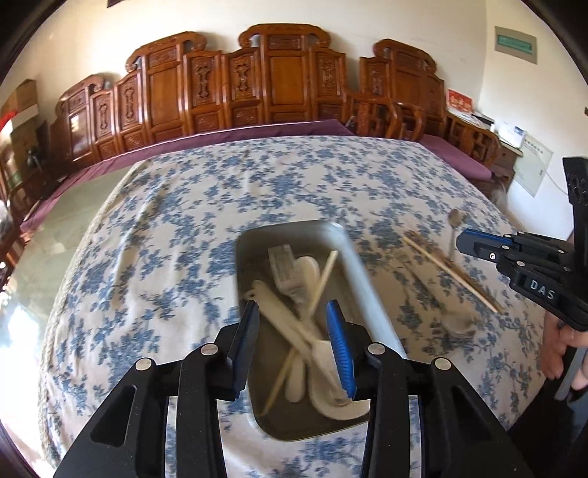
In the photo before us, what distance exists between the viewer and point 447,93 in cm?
108.1

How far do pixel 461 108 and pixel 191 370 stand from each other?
2040 millimetres

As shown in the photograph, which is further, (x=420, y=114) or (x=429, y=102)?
(x=429, y=102)

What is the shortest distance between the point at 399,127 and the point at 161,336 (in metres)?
0.95

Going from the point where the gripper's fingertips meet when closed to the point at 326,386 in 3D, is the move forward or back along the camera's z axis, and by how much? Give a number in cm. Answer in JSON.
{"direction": "forward", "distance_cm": 3.5}

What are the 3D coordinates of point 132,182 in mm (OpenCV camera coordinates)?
(-409, -173, 449)

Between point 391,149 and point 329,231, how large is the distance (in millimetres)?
517

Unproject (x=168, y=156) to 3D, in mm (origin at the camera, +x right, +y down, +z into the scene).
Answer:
(-373, -279, 554)

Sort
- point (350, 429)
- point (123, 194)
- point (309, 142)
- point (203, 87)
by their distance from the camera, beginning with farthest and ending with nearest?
point (203, 87) > point (309, 142) > point (123, 194) > point (350, 429)

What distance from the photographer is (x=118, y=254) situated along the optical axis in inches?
11.31

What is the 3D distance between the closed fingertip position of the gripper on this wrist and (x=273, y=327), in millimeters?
105

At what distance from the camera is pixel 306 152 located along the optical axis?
21.06 inches

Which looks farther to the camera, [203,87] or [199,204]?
[203,87]

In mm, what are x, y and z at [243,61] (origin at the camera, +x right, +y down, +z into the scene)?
(-277, -1035, 900)

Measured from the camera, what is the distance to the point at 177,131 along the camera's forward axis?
3.424 ft

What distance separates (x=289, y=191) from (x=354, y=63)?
1262 mm

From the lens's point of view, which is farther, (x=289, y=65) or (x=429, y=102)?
(x=429, y=102)

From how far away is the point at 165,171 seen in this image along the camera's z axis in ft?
1.57

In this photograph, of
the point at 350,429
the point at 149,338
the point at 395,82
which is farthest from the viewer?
the point at 395,82

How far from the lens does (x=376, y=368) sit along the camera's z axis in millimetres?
70

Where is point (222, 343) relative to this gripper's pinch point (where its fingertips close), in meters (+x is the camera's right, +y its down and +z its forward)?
(-0.028, 0.003, -0.048)

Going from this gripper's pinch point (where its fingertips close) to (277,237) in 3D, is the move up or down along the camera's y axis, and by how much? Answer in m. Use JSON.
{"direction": "up", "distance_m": 0.049}

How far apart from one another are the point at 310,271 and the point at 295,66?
1268 millimetres

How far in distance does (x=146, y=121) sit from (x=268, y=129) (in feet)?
2.47

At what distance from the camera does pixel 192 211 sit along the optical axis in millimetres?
359

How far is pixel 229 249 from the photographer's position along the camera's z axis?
29.9 centimetres

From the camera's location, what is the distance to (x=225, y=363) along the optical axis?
2.86 inches
